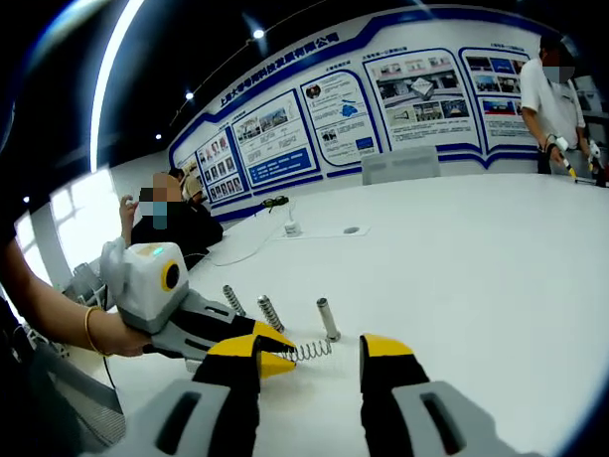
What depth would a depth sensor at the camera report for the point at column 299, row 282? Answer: roughly 357 millimeters
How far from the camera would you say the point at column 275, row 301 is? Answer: roughly 323 millimeters
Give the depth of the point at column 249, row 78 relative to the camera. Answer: roughly 2274 millimeters
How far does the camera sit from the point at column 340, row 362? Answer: roughly 182 millimeters
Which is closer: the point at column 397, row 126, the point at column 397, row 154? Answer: the point at column 397, row 154
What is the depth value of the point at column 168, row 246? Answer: roughly 154 millimeters
